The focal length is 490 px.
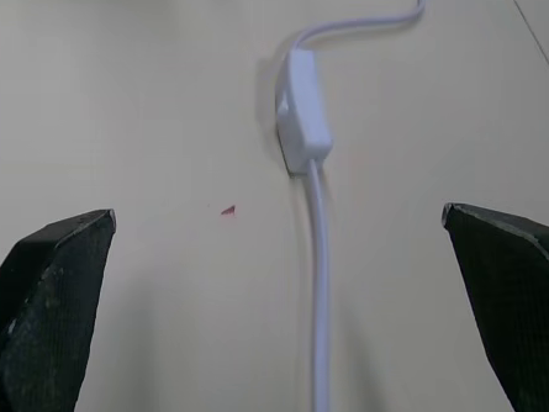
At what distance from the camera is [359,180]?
235 millimetres

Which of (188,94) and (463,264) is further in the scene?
(188,94)

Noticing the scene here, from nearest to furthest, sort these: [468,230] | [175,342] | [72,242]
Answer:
[72,242]
[468,230]
[175,342]

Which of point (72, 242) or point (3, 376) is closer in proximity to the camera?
point (3, 376)

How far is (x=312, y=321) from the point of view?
0.197 m

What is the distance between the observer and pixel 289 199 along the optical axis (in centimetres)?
21.7

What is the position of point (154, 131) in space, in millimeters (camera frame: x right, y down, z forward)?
(-53, -33, 210)

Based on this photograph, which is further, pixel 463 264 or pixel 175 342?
pixel 175 342

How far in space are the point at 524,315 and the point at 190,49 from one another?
0.659 feet

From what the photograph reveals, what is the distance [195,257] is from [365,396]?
84mm

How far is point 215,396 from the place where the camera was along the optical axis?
173mm

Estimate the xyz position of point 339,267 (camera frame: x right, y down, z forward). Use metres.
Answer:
(0.027, 0.026, 0.212)

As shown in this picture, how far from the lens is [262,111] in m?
0.233

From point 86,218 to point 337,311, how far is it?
13.4 cm

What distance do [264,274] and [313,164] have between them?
5.5cm

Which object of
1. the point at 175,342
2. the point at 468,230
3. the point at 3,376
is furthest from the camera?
the point at 175,342

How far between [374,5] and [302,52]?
9.5cm

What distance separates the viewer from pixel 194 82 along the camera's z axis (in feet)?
0.751

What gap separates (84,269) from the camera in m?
0.083

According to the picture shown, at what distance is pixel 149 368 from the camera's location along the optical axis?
0.169 metres

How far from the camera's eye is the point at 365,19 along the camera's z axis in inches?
11.20

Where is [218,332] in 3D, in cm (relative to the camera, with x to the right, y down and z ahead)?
(-2.1, 4.7, 18.3)

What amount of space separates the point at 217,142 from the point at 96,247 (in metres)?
0.133
